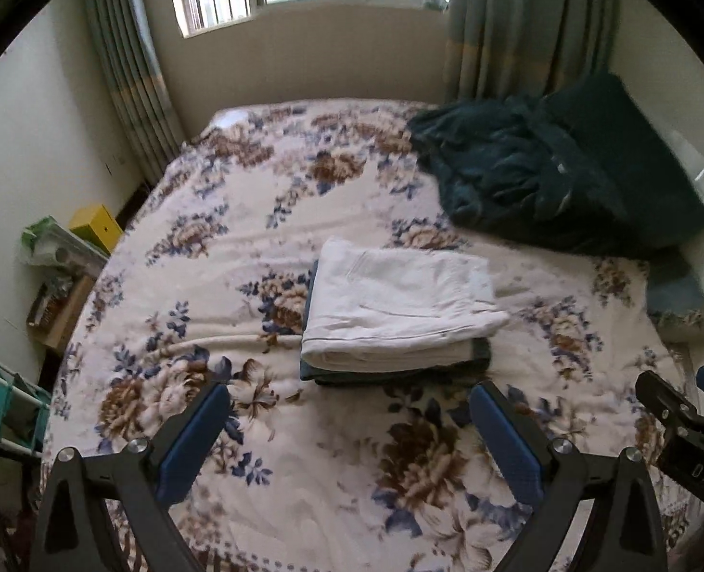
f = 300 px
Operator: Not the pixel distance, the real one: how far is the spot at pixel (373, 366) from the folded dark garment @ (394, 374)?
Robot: 56 millimetres
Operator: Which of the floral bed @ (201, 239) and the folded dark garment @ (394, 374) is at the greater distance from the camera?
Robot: The floral bed
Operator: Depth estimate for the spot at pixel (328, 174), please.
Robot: 815 millimetres
